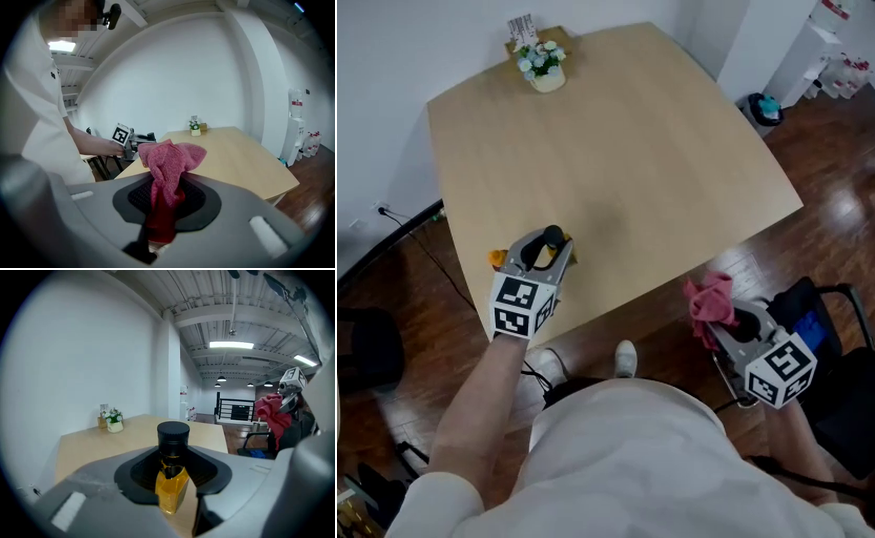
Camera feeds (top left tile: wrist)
Input: Please determine how far apart point (111, 160) and point (111, 157) are. [inches] Return JSON.
Output: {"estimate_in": 3.9}
Input: Point (111, 160) — depth? [inches] Return JSON.
Output: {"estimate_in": 90.6}
Input: What's the z-distance of point (111, 157) from the camera? [inches] Return JSON.
Output: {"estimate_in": 92.6}
Input: Let me know the depth of point (127, 154). [inches] Return JSON.
Output: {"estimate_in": 12.5}
Input: Estimate the camera's range to point (139, 91). [inches] Return JSON.
Output: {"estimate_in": 47.9}
Input: How far does the camera sit from point (121, 65)? [inches] Return JSON.
Output: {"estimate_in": 45.0}
Input: What is the depth value of point (143, 91)? [inches] Return JSON.
Output: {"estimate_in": 47.1}
Input: Estimate depth: point (131, 64). [inches] Return JSON.
Output: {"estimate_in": 42.8}
